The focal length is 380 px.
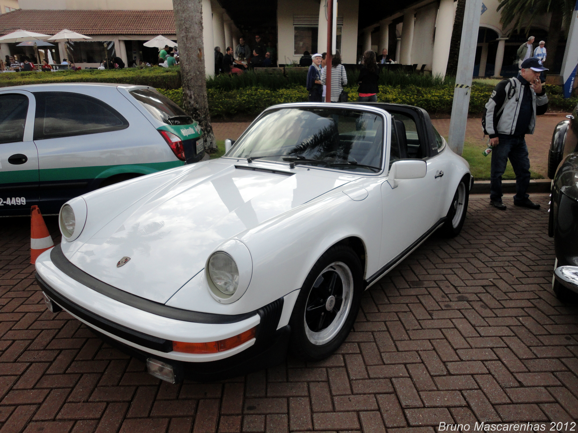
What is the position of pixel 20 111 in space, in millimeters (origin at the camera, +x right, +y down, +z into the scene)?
(-2930, -1141, 4188)

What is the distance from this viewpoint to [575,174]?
2922 mm

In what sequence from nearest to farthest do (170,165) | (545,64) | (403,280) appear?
(403,280) < (170,165) < (545,64)

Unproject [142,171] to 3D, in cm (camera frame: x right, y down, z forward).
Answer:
(-160, -50, 420)

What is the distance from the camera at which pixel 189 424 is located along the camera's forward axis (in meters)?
2.01

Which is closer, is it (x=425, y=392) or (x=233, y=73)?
(x=425, y=392)

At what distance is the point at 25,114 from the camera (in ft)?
13.7

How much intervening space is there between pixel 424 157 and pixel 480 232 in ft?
5.16

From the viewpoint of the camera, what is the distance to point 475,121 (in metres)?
11.1

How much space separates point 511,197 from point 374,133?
4.02 meters

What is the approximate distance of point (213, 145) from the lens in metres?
7.43

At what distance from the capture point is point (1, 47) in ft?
90.3

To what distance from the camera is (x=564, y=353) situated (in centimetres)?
254

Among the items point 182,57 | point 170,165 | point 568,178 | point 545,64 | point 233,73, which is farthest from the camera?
point 545,64

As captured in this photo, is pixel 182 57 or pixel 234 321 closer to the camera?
pixel 234 321

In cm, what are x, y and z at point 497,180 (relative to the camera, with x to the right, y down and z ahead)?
(287, -49, 528)

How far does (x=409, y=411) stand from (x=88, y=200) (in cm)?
244

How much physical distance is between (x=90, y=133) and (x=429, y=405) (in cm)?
408

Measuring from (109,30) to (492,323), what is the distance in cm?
3028

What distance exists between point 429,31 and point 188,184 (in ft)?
56.0

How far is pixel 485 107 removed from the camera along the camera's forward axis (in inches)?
191

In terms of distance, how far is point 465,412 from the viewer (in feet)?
6.86

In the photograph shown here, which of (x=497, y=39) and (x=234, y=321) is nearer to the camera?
(x=234, y=321)
